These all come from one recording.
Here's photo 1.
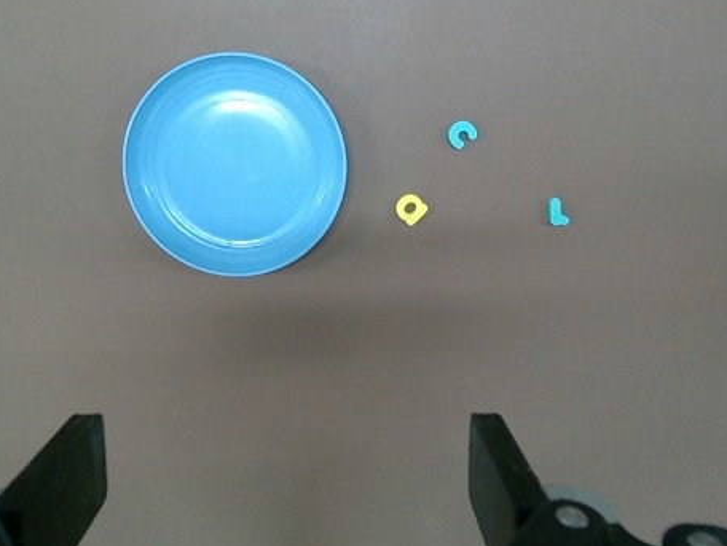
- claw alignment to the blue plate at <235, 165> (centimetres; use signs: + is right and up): (-7.5, 5.2)
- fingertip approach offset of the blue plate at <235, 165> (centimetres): 40.1
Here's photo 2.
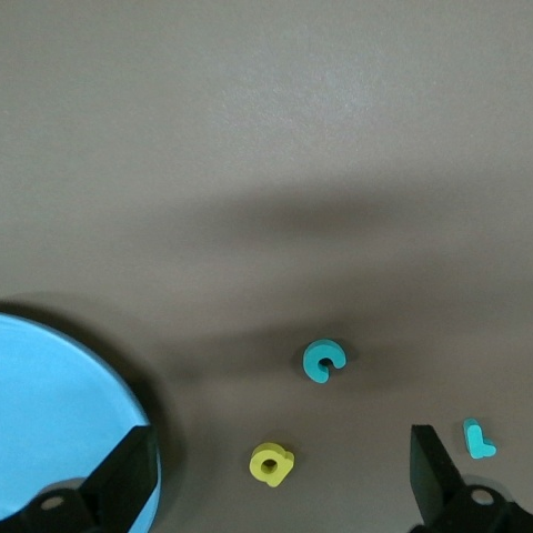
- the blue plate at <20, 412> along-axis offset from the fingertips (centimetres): 9.8
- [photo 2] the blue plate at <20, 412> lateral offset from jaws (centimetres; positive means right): -17.1
